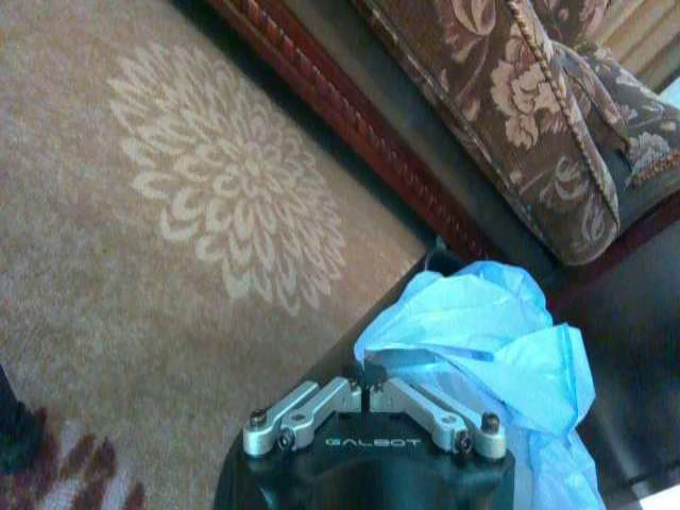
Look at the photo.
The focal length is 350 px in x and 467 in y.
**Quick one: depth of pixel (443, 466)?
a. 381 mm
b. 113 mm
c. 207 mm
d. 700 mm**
b

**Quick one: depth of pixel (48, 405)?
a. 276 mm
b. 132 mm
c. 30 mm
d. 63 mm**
a

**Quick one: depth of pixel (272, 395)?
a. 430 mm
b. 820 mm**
a

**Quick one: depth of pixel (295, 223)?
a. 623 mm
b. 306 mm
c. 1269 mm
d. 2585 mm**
a

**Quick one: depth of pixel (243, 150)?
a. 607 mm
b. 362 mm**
a

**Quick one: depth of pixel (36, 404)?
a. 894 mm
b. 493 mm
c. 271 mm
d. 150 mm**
c

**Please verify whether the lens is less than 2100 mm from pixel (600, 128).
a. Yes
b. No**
a

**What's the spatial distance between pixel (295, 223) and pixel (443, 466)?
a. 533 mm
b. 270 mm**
a

